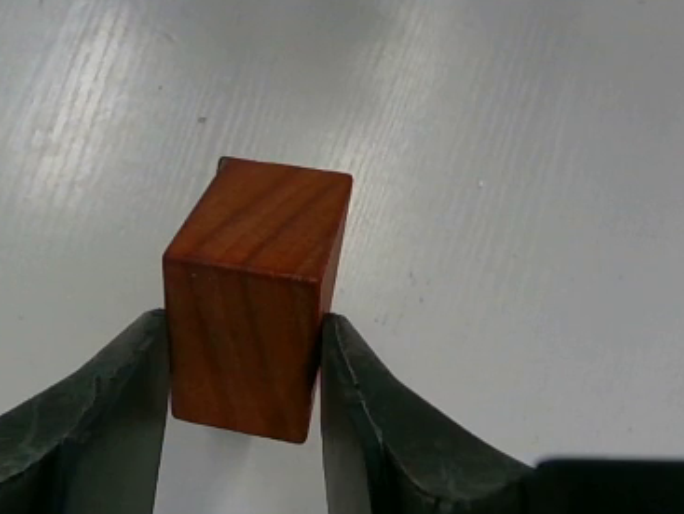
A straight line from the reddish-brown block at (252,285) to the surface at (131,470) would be 1.5 in long.
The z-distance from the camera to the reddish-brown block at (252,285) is 5.2 in.
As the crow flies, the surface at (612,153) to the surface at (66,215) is 9.3 in.
